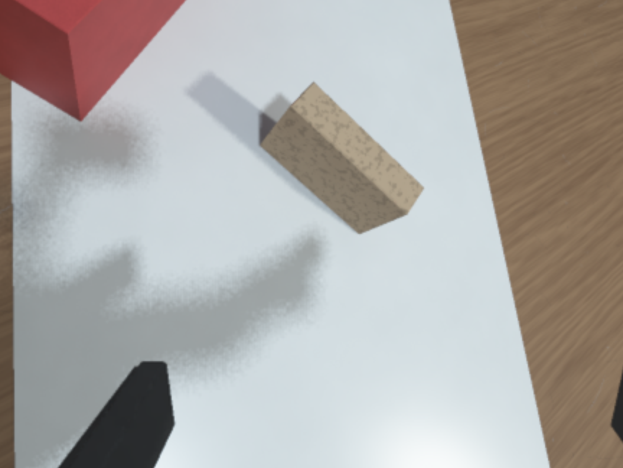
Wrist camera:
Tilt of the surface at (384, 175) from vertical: 90 degrees
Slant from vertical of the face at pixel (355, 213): 0 degrees
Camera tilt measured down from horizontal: 65 degrees
